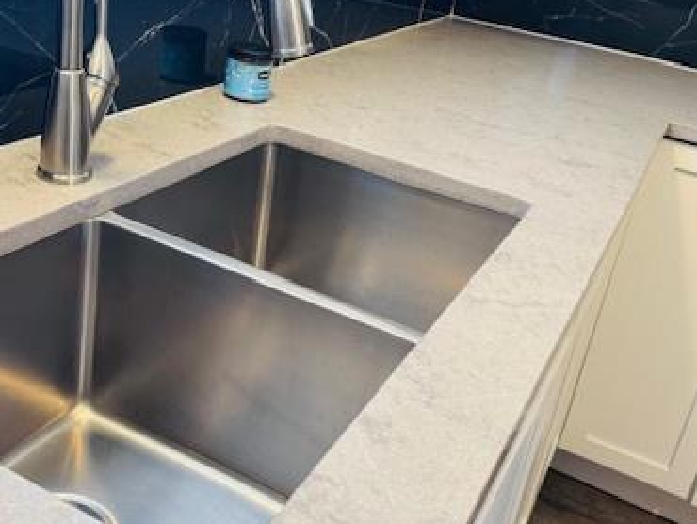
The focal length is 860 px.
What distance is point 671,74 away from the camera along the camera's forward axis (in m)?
2.10

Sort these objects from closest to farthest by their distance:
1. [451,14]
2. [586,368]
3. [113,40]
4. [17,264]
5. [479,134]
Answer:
[17,264]
[113,40]
[479,134]
[586,368]
[451,14]

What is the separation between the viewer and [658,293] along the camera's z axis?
1762 millimetres

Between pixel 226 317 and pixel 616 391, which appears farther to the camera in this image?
pixel 616 391

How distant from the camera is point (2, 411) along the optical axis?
0.94m

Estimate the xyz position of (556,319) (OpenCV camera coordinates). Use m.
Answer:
(0.20, 0.05, 0.85)

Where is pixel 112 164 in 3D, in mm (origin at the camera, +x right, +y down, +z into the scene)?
(-294, -120, 1046)

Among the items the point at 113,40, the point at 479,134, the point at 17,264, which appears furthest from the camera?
the point at 479,134

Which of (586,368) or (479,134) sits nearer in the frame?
(479,134)

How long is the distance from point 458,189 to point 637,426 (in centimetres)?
97

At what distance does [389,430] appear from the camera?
2.16ft

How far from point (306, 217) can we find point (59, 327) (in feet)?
1.50

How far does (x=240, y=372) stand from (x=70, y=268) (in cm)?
23

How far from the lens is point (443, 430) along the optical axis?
667 mm

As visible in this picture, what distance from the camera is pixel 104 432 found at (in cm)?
103

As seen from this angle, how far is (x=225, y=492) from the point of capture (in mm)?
990

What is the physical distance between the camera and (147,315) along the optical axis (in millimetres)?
986

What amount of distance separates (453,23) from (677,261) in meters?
0.94

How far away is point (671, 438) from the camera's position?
1878 mm

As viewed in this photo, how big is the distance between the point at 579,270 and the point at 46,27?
70 cm

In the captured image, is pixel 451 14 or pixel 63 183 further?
pixel 451 14

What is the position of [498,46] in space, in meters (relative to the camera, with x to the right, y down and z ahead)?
(0.37, -0.53, 2.11)

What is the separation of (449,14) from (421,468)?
193 centimetres
